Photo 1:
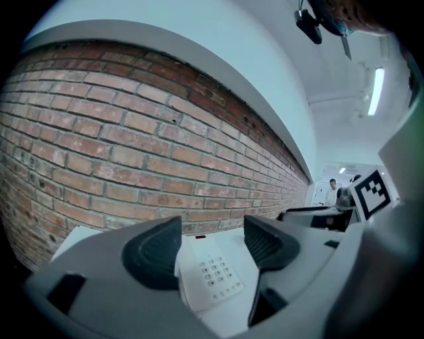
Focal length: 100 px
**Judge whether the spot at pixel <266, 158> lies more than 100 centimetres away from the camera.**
nope

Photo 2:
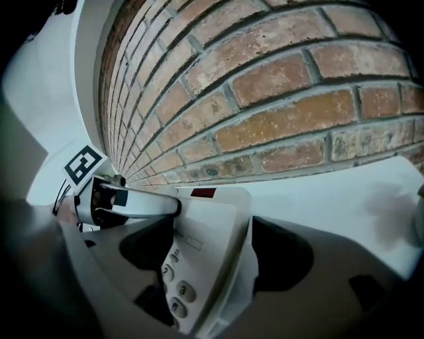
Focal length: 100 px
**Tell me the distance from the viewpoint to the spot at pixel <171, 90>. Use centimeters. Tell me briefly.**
About 15.9 centimetres from the camera.

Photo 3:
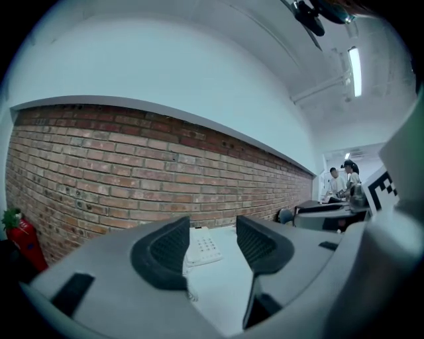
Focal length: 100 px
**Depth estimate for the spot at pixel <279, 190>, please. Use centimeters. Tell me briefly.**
Somewhere near 105.5 centimetres.

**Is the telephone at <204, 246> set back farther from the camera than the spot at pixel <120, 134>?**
nope

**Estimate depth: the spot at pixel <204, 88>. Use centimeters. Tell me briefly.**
52.9 centimetres from the camera.

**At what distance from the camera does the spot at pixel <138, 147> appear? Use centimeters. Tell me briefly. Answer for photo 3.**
Its depth is about 47.0 centimetres.

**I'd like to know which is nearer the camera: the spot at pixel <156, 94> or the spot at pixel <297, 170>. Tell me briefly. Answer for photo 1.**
The spot at pixel <156, 94> is the nearer one.

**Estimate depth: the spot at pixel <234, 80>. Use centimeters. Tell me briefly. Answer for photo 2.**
I'd say 11.0 centimetres.

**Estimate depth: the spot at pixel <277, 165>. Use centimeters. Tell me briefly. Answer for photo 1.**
The depth is 75.5 centimetres.

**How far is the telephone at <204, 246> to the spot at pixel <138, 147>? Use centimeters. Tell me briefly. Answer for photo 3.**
Best guess: 59.6 centimetres.

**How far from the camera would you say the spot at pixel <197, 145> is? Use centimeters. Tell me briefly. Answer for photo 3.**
It's 63.1 centimetres away.

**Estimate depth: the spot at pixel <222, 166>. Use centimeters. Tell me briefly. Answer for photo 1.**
Approximately 44.0 centimetres.

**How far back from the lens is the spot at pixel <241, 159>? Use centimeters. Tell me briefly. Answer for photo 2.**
Roughly 17.7 centimetres from the viewpoint.

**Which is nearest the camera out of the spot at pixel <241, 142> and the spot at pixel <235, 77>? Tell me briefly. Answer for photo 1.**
the spot at pixel <235, 77>

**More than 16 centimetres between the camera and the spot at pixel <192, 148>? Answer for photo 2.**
yep

